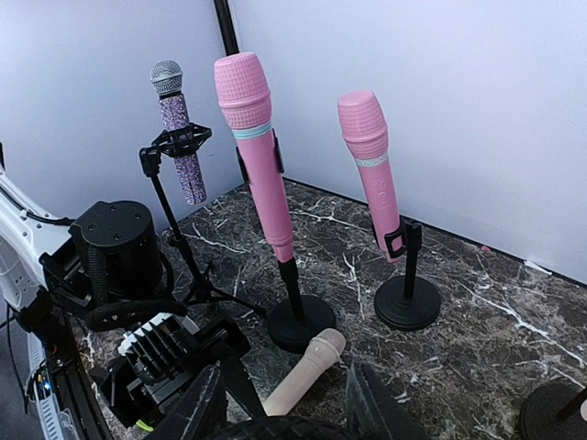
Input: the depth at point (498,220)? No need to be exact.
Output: Looks like 523mm.
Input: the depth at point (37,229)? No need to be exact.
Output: Looks like 253mm.
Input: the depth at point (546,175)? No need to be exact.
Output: Looks like 408mm.
